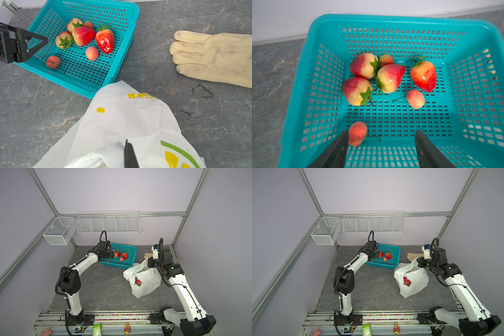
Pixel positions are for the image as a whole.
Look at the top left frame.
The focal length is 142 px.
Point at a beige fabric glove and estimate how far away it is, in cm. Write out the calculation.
Pixel: (229, 60)
Edges: (225, 82), (233, 33)
Size in the image = √((233 − 225)² + (82 − 33)²) = 50 px
Real size ≈ 13.0 cm
Distance = focal length × real size ÷ size in the image = 142 × 13.0 ÷ 50 = 36.9 cm
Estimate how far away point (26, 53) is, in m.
0.306
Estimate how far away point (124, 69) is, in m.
0.437
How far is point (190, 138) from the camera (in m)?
0.325
